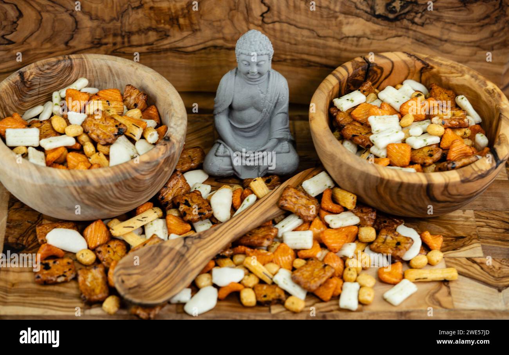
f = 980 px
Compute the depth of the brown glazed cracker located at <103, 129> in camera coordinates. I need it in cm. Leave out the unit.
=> 75.8
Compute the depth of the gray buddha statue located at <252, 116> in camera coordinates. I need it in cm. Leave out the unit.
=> 81.9
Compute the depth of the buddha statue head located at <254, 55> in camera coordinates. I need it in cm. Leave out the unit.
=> 76.7
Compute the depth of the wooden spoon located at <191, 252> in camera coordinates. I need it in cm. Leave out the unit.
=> 73.9
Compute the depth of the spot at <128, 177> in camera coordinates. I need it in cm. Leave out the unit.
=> 72.6
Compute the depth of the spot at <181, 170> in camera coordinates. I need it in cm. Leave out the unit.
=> 82.7
